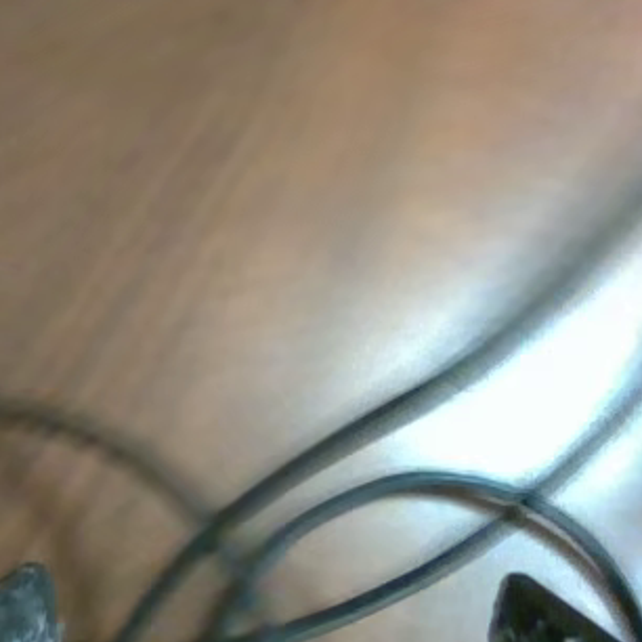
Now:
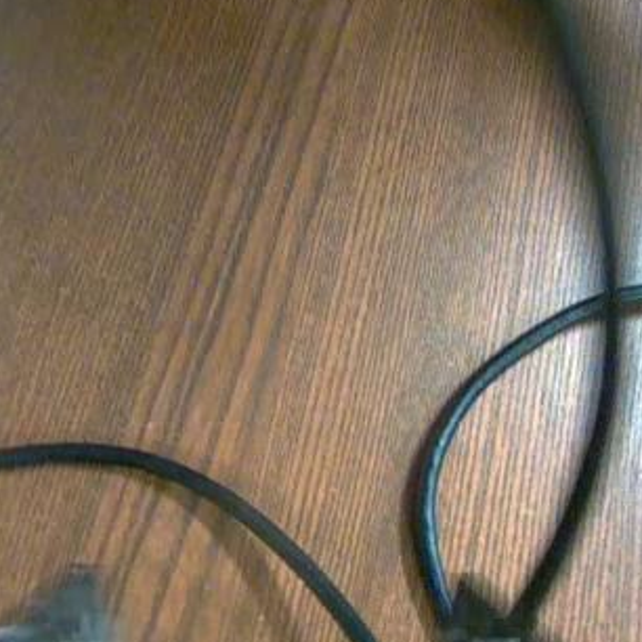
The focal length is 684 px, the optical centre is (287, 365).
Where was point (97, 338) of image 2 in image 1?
out of view
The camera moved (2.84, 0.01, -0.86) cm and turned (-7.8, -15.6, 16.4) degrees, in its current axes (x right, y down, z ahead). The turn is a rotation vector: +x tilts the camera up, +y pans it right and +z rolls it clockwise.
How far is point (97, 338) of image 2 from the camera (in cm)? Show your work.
In image 1: out of view, so can't triangulate
Estimated depth: about 21.9 cm
